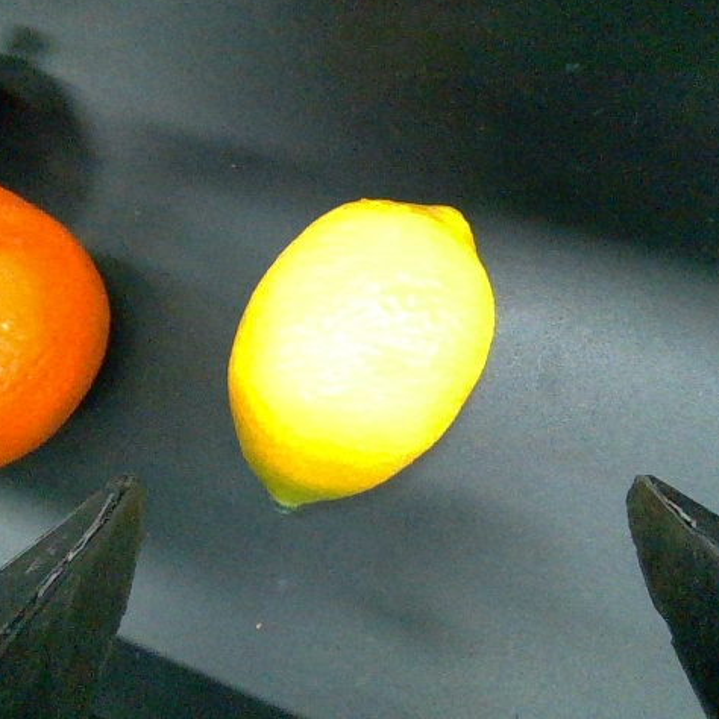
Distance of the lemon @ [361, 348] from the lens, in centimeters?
The distance between the lens and the lemon @ [361, 348] is 13.4 centimeters.

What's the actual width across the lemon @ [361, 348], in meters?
To grasp the lemon @ [361, 348], the gripper must open about 0.068 meters.

